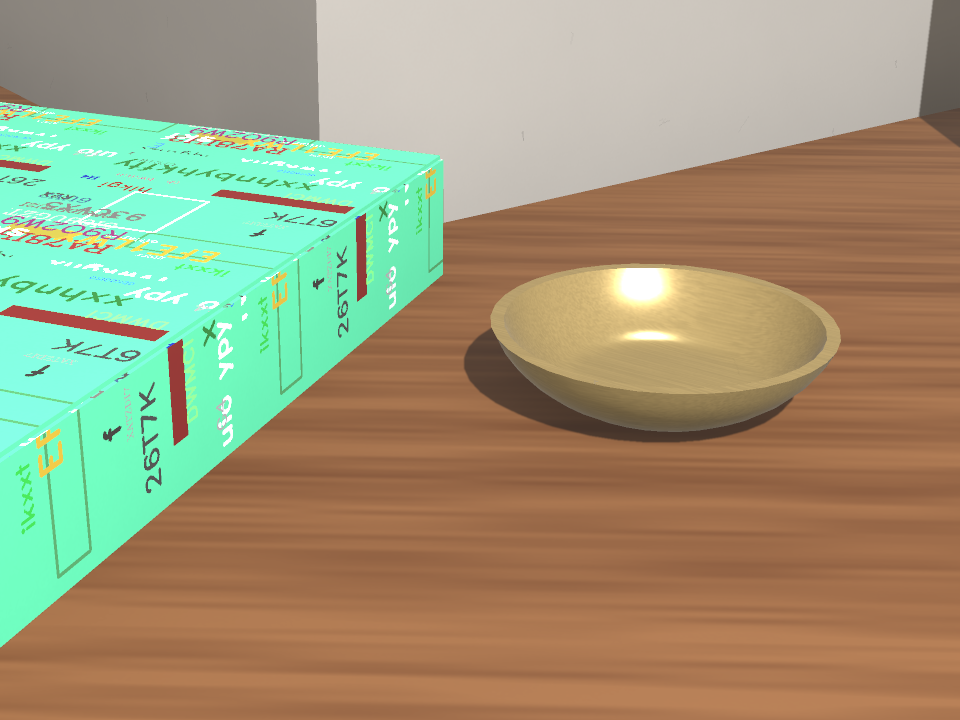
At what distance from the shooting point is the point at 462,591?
0.297 meters

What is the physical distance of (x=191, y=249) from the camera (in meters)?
0.364

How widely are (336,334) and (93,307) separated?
0.236 ft

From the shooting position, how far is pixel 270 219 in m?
0.385

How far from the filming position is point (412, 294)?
43.0 cm

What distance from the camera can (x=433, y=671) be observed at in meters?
0.273

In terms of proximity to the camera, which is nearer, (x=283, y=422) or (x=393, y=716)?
(x=393, y=716)

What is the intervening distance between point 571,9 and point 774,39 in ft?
0.301

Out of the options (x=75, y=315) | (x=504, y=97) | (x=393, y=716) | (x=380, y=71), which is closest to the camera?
(x=393, y=716)

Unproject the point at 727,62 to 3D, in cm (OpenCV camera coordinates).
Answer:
(8.1, -9.8, 54.1)

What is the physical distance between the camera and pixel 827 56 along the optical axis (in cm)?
57.0

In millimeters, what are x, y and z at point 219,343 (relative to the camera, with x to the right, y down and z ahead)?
(-53, -3, 334)

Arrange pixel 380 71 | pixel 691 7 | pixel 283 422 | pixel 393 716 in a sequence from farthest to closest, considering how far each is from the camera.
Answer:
1. pixel 691 7
2. pixel 380 71
3. pixel 283 422
4. pixel 393 716

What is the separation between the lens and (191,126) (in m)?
0.459

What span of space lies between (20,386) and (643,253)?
217mm

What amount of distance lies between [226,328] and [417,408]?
5.3 centimetres

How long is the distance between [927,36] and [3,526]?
1.417ft

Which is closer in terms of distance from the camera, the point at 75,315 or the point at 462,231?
the point at 75,315

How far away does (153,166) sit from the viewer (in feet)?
1.387

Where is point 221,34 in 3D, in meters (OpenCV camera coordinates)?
(-0.076, -0.096, 0.485)

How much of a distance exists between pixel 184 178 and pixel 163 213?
0.028 m

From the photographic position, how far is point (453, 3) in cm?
46.6

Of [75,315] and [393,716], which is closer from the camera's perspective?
[393,716]
